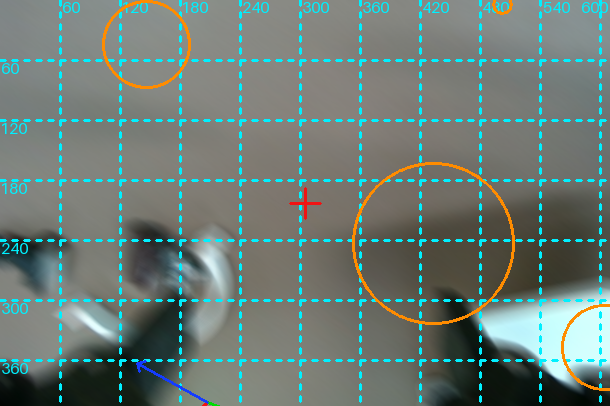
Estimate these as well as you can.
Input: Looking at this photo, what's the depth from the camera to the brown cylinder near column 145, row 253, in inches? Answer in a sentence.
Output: The depth is 16.4 in.
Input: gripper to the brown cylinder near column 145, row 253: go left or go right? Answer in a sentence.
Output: It's left for the brown cylinder near column 145, row 253.
